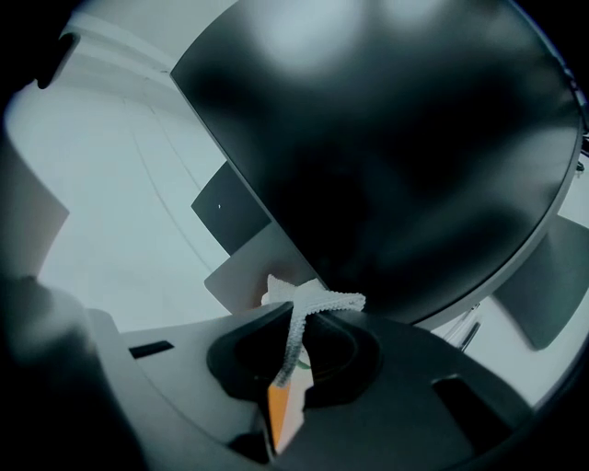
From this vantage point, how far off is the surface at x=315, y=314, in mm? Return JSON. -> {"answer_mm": 77}
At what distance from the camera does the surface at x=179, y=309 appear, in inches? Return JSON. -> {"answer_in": 15.4}
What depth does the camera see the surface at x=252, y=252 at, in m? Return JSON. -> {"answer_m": 0.244}
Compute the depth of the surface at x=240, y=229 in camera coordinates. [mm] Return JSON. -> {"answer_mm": 373}
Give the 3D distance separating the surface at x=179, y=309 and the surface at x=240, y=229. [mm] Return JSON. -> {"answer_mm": 406}
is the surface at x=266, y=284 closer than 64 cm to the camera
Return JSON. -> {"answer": true}
